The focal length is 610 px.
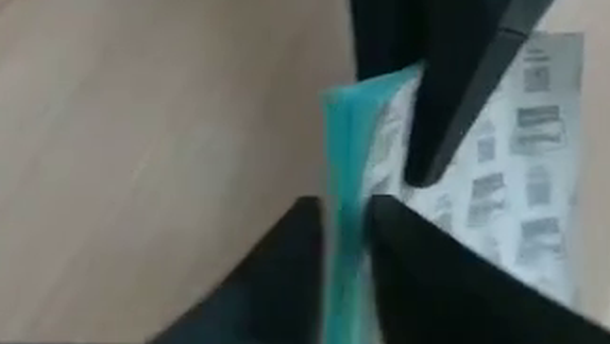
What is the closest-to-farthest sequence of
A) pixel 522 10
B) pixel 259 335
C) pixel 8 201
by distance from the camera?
pixel 259 335
pixel 522 10
pixel 8 201

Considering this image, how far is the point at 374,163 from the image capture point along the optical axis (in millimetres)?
112

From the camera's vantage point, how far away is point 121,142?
0.156 meters

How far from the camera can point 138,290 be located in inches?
5.99

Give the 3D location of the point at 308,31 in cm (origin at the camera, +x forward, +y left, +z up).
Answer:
(17.7, -0.1, 4.2)

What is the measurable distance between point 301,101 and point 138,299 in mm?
68

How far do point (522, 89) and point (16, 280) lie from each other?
12.9 cm

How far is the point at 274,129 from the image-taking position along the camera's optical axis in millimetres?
169

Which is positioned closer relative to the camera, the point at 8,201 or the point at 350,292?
the point at 350,292

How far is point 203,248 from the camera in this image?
15.8 cm

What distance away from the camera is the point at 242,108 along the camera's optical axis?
0.167m

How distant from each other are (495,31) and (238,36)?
0.269 feet

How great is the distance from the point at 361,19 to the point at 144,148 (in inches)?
2.74

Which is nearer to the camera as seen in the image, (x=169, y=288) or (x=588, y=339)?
(x=588, y=339)

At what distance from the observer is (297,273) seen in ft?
0.249

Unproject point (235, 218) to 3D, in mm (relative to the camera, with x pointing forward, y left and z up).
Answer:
(162, 19, -12)

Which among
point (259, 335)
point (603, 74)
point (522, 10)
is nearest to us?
point (259, 335)

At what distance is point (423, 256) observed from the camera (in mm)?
82

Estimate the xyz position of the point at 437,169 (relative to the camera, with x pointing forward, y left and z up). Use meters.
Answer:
(0.126, -0.027, 0.001)

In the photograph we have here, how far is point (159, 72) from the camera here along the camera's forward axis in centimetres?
16.2
